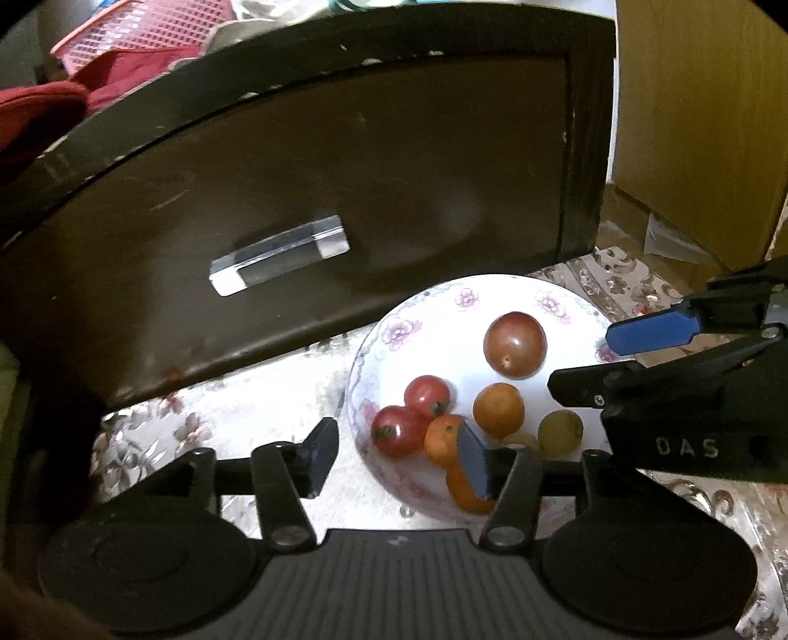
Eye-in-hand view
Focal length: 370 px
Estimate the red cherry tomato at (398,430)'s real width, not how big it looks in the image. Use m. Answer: 0.029 m
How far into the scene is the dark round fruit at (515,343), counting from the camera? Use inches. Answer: 8.3 in
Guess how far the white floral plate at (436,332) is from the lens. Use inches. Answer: 10.3 in
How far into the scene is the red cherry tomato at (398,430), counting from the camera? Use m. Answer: 0.188 m
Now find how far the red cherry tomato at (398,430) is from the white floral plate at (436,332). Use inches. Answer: 3.7 in
